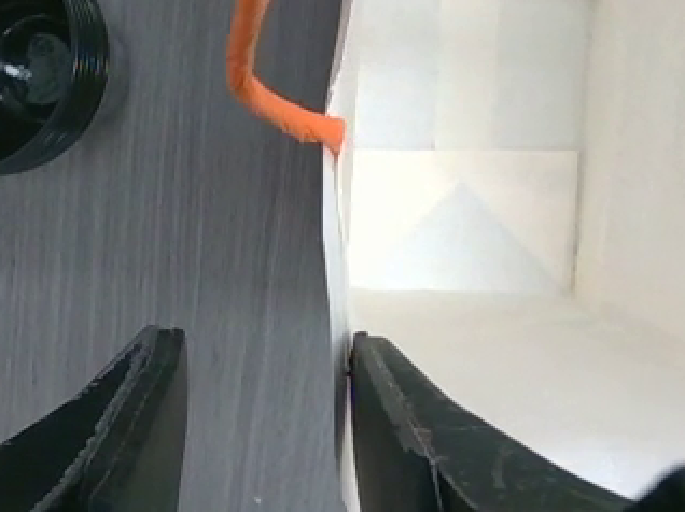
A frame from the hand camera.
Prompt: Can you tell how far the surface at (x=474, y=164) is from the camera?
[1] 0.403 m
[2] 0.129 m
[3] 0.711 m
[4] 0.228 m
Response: [1]

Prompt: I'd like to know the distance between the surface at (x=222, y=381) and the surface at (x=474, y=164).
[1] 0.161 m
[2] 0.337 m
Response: [1]

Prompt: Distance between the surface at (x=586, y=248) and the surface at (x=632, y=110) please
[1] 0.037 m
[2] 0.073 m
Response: [2]

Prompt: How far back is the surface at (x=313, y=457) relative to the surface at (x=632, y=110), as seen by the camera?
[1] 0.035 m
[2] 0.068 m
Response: [2]

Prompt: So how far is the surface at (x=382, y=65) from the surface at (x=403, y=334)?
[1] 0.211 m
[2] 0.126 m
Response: [2]

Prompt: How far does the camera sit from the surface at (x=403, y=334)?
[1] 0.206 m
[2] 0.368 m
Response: [2]

